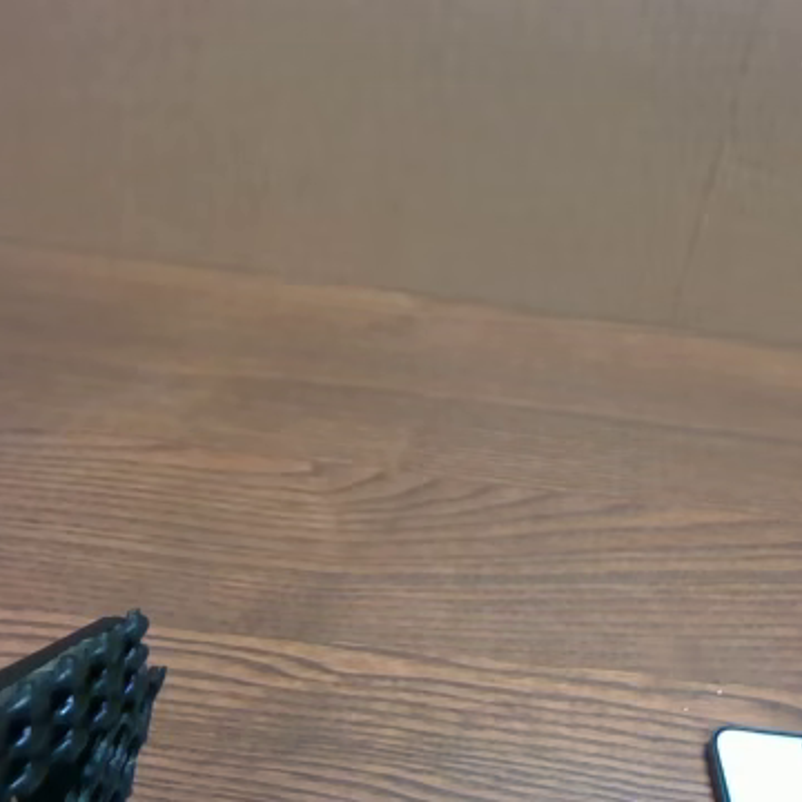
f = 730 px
shift to point the jaws at the phone at x=774, y=767: right: 105 millimeters, down: 171 millimeters
remaining stroke from the jaw tips to the phone at x=774, y=767: 112 millimeters
